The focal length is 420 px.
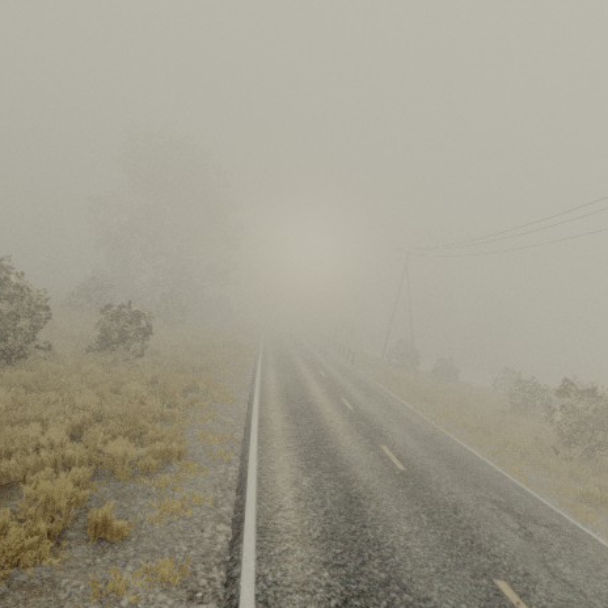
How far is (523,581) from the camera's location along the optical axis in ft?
20.2

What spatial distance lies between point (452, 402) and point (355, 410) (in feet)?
32.7

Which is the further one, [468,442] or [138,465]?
[468,442]

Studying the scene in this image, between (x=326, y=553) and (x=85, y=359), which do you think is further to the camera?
(x=85, y=359)

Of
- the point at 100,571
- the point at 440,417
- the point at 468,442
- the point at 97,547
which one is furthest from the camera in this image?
the point at 440,417

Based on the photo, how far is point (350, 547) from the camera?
20.7 ft

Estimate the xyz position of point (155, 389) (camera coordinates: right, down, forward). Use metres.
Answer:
(-4.78, 2.80, 13.77)

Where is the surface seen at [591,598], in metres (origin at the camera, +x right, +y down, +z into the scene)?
(4.24, 4.34, 6.06)

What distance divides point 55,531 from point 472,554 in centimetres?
607

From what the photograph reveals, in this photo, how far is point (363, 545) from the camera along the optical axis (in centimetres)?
639

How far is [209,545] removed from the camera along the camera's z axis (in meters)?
6.08

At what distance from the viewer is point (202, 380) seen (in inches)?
615

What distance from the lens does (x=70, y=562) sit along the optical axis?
525 cm

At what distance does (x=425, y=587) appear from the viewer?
5.57 metres

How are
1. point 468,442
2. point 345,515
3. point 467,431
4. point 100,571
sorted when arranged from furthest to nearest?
point 467,431 → point 468,442 → point 345,515 → point 100,571

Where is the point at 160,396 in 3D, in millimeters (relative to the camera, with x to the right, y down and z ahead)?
(-4368, 2856, 13050)

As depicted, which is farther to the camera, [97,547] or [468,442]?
[468,442]

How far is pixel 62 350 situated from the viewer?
634 inches

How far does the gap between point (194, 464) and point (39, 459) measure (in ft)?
8.64

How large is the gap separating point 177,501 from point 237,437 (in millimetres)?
4150

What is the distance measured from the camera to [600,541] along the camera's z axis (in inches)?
330

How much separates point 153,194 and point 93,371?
33.2 metres

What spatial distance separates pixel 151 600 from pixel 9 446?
485 centimetres
